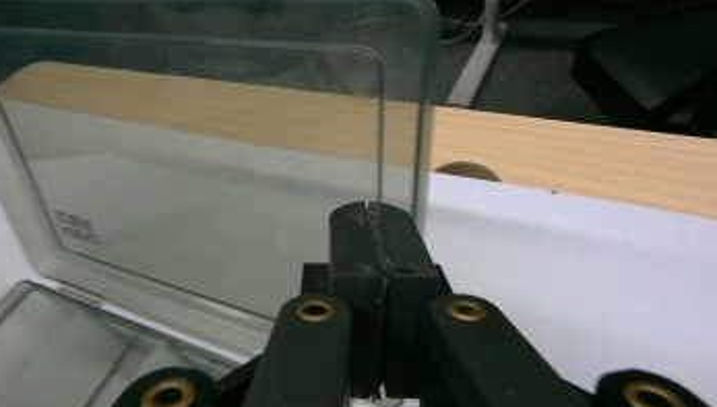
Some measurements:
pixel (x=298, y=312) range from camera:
7cm
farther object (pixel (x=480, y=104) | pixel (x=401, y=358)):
pixel (x=480, y=104)
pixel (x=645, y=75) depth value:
68cm
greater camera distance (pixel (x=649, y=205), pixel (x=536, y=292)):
pixel (x=649, y=205)
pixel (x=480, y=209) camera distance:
26cm
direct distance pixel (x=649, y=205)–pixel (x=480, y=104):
114cm
